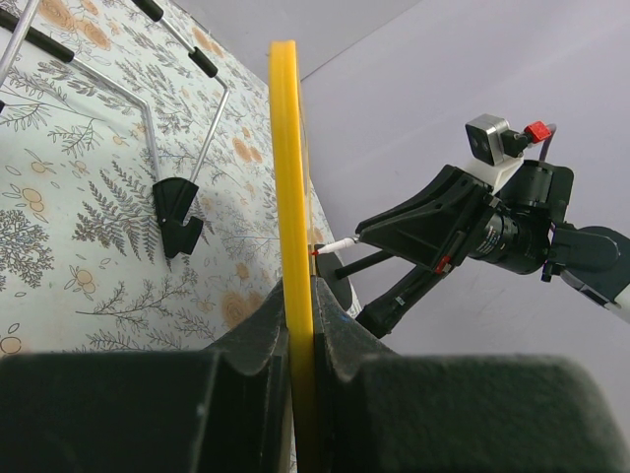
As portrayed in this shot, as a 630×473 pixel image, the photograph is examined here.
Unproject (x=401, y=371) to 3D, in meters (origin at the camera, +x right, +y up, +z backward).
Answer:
(0.008, -0.011, -0.033)

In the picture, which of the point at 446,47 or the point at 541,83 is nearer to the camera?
the point at 541,83

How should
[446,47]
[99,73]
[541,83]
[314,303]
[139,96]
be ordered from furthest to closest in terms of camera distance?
1. [446,47]
2. [541,83]
3. [139,96]
4. [99,73]
5. [314,303]

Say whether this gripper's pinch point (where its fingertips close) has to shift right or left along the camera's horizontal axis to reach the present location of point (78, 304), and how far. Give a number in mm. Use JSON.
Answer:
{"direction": "left", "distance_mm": 140}

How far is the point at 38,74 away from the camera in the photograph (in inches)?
11.31

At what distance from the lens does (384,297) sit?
518mm

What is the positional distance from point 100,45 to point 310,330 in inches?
15.71

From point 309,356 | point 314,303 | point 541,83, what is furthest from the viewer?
point 541,83

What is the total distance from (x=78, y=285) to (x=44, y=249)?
0.029 metres

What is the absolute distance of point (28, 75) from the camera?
0.279m

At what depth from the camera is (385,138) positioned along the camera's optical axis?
76.7cm

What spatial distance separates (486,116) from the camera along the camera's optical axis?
0.379 meters

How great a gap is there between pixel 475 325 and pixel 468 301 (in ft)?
0.142

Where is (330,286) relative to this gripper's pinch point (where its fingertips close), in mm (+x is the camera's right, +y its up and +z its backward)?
(35, -50, -422)

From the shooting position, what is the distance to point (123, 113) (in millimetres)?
355

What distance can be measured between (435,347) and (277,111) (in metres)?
0.684

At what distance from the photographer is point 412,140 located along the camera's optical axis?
742 millimetres

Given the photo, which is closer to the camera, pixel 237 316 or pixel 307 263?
pixel 307 263

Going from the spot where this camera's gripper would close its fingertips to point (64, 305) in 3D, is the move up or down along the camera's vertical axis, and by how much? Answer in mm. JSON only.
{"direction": "down", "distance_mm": 21}

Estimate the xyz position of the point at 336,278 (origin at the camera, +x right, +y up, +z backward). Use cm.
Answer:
(4.5, -6.0, -60.2)

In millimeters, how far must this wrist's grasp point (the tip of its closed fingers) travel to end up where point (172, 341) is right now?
182

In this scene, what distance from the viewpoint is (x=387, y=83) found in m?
0.777

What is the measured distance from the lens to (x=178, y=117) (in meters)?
0.437

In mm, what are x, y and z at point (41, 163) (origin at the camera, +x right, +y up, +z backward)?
(-179, 52, -257)

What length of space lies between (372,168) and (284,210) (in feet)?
2.328

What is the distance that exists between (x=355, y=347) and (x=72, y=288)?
22.0 cm
